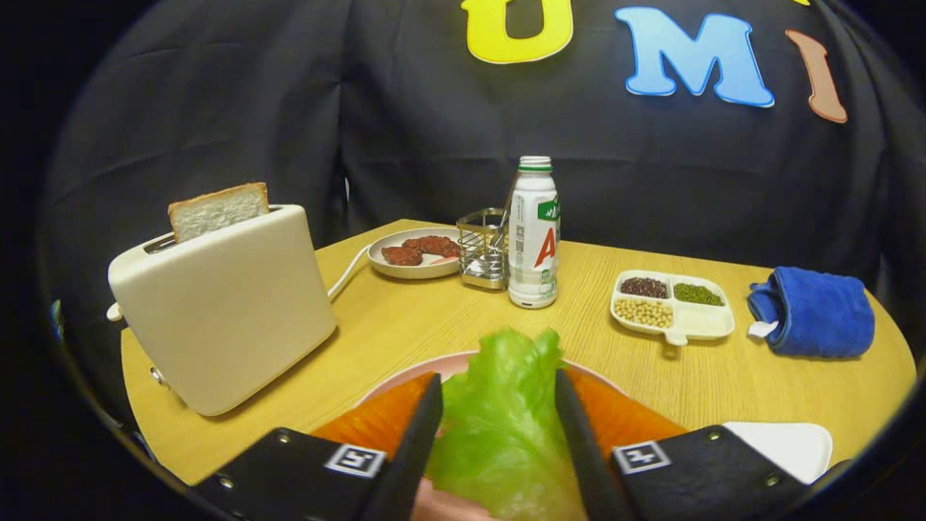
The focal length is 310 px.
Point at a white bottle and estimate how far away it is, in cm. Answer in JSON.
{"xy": [534, 234], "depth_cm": 33.1}
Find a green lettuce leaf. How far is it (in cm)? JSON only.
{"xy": [504, 432], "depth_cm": 11.3}
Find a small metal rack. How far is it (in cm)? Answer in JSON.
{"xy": [484, 248], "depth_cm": 40.1}
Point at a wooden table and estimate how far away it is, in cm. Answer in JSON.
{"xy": [417, 327], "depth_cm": 32.9}
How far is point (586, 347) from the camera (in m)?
0.286
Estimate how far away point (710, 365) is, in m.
0.229
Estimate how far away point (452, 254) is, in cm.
50.1
